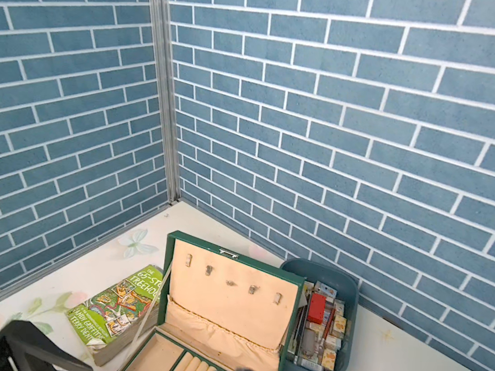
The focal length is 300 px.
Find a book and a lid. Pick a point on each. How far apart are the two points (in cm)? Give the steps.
Book: pixel (105, 318), depth ≈ 58.8 cm
Lid: pixel (228, 298), depth ≈ 51.0 cm
Offset across the image ≈ 24.5 cm
Depth offset = 58.8 − 51.0 = 7.8 cm
Total distance = √(offset across the image² + depth offset²) = √(24.5² + 7.8²) = 25.7 cm
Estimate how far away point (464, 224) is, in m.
0.50
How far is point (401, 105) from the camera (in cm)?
49.4
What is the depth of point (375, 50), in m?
0.49
